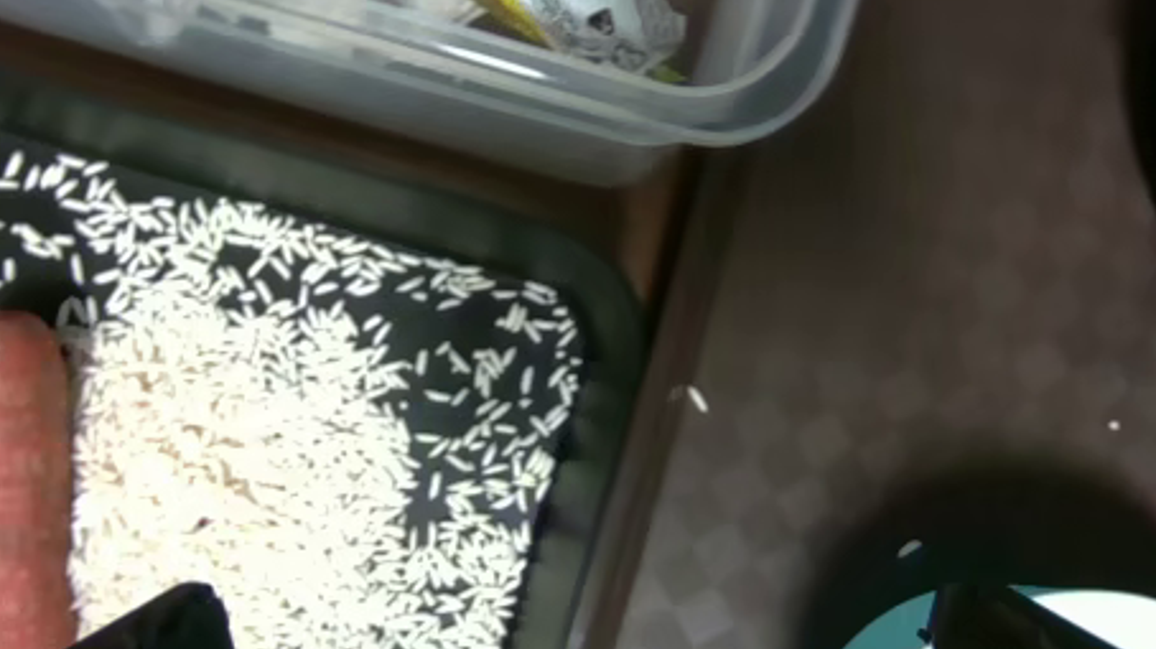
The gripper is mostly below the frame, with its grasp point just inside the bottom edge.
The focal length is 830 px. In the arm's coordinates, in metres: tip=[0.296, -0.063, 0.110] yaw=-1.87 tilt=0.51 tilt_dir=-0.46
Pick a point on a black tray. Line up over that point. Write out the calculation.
Black tray: at (380, 204)
Where the gripper would land: (528, 485)
Gap right in the image ≈ -0.040 m
Gap up in the image ≈ 0.070 m
Image right, in the arm's axes = (cos(yaw), sin(yaw)) = (cos(-1.87), sin(-1.87)) = (-0.295, -0.956)
Image up, in the arm's axes = (-sin(yaw), cos(yaw)) = (0.956, -0.295)
Move = gap right × image right + gap up × image up = -0.040 × (-0.295, -0.956) + 0.070 × (0.956, -0.295) = (0.079, 0.018) m
New position = tip + move = (0.296, -0.063) + (0.079, 0.018) = (0.375, -0.045) m
Distance to move = √(0.079² + 0.018²) = 0.081 m
Lined up to begin with (within 0.02 m)? 0.081 ≥ 0.02, so no
